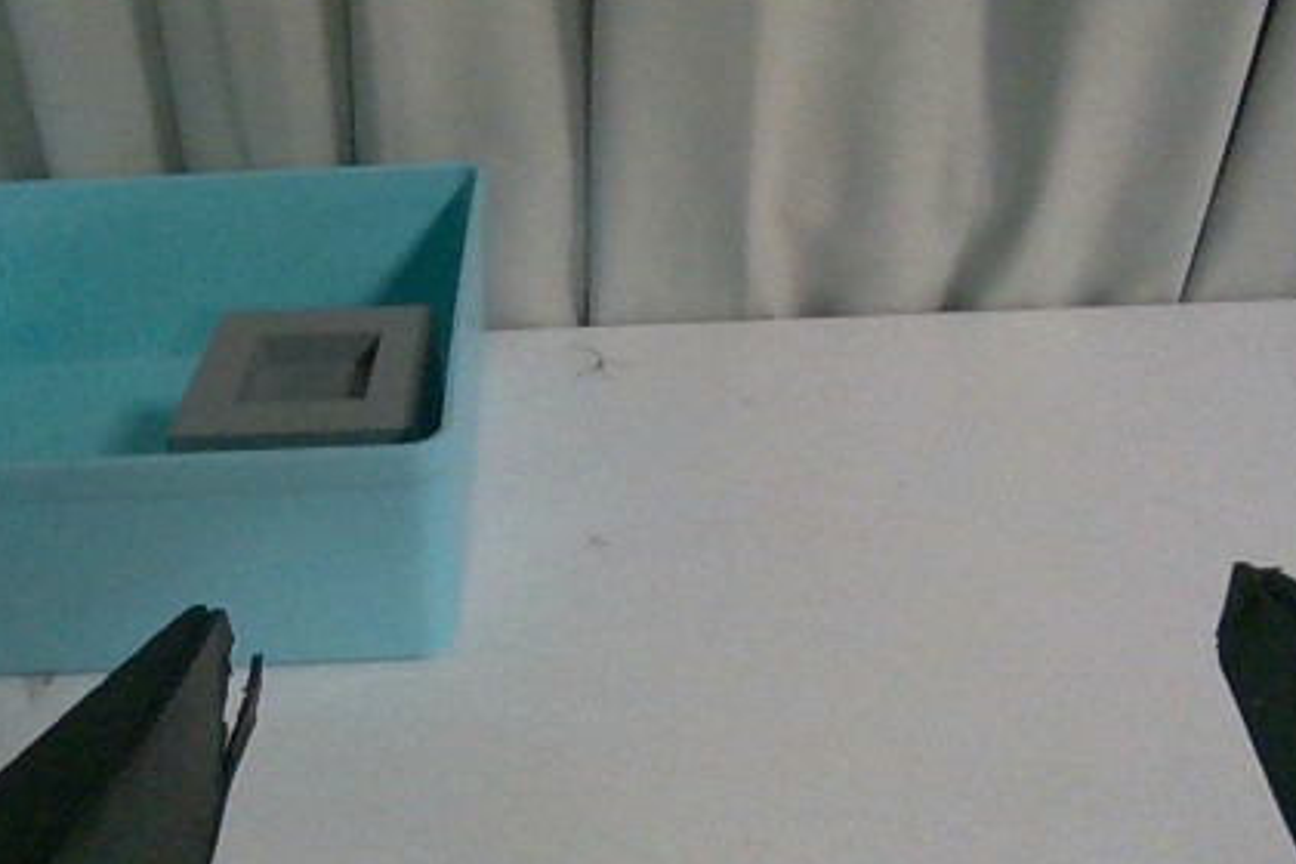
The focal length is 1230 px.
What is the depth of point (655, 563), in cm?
49.8
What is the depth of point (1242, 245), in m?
0.64
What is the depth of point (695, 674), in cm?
44.7
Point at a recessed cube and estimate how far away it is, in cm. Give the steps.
Location: (285, 374)
Endpoints: (190, 382), (424, 373)
Span in the image = sqrt((424 - 190)^2 + (382 - 373)^2) = 234 px
Physical span: about 9.0 cm
Distance from the camera = focal length * physical span / span in the image = 1230 * 9.0 / 234 = 47.3 cm
